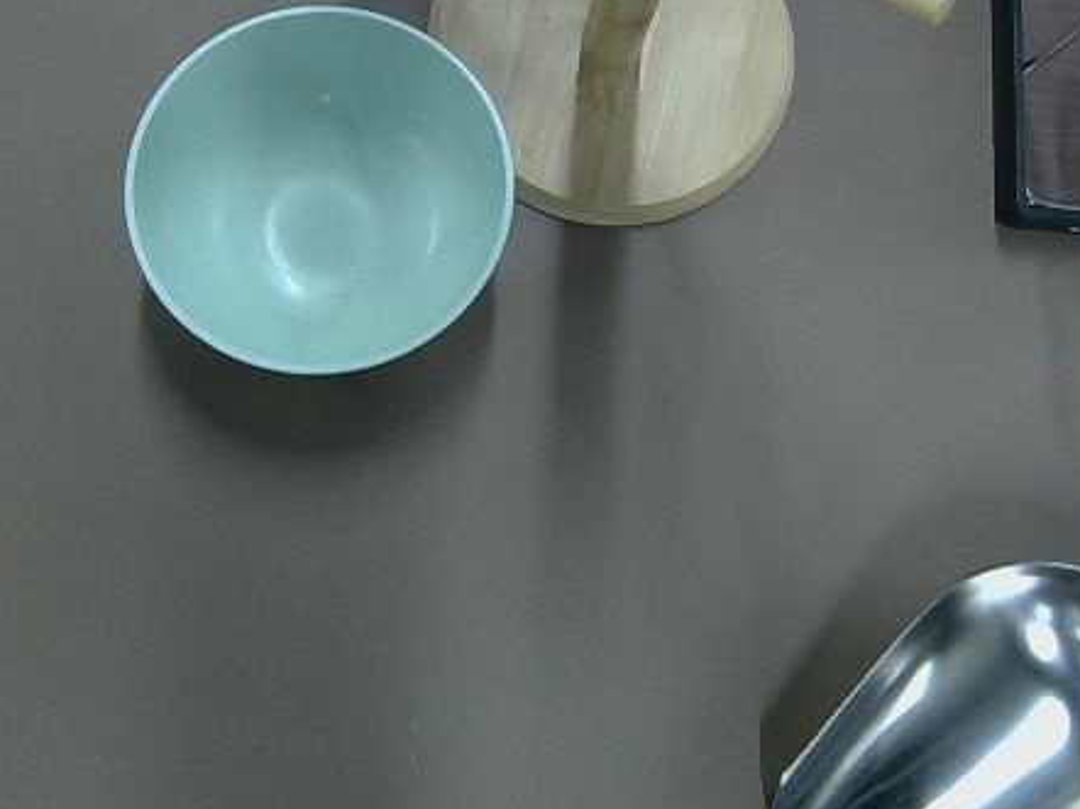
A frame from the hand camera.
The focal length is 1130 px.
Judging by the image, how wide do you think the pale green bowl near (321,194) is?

13.4 centimetres

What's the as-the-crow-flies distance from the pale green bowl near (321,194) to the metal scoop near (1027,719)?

32.0 centimetres

